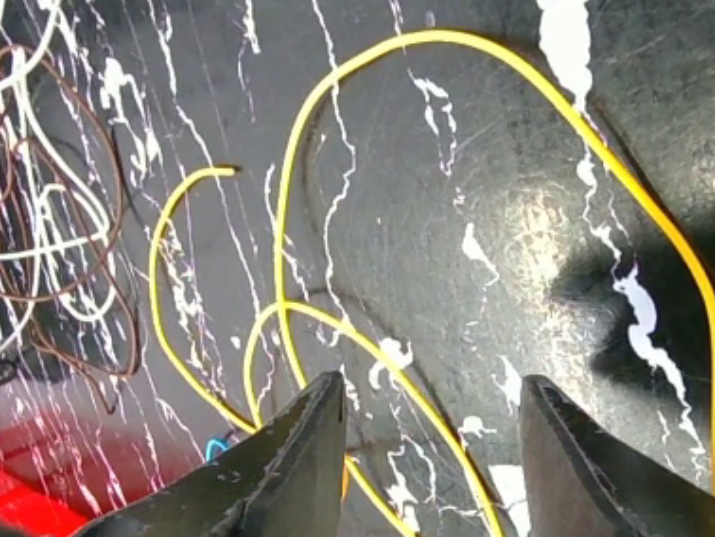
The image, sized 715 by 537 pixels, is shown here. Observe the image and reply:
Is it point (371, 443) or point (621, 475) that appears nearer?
point (621, 475)

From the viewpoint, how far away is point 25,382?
19.67 inches

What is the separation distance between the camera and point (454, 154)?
160mm

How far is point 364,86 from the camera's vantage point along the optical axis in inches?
6.91

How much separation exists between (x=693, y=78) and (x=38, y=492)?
569 mm

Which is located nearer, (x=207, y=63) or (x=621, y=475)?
(x=621, y=475)

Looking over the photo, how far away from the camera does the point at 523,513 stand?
17.5cm

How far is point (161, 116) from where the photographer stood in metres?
0.255

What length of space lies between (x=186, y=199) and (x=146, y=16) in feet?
0.193

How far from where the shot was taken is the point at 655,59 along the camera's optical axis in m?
0.119

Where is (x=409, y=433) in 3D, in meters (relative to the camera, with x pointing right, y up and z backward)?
(0.014, -0.045, -0.201)

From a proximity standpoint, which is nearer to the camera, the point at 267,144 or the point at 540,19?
the point at 540,19

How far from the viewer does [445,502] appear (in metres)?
0.197

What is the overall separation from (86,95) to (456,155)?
0.189 metres

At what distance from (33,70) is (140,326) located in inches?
4.59

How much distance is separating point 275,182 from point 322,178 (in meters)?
0.022

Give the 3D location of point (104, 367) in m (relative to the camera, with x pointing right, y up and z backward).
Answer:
(-0.121, -0.048, -0.373)

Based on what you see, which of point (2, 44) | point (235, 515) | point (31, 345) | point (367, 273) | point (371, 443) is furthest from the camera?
point (31, 345)

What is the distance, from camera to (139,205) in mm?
288

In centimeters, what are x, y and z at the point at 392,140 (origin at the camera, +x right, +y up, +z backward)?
(0.8, 3.0, -17.3)

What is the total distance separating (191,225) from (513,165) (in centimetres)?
14.3

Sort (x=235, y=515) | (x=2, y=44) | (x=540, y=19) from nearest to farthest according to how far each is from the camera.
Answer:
(x=235, y=515) < (x=540, y=19) < (x=2, y=44)

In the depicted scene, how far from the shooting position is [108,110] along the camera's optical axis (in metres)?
0.284
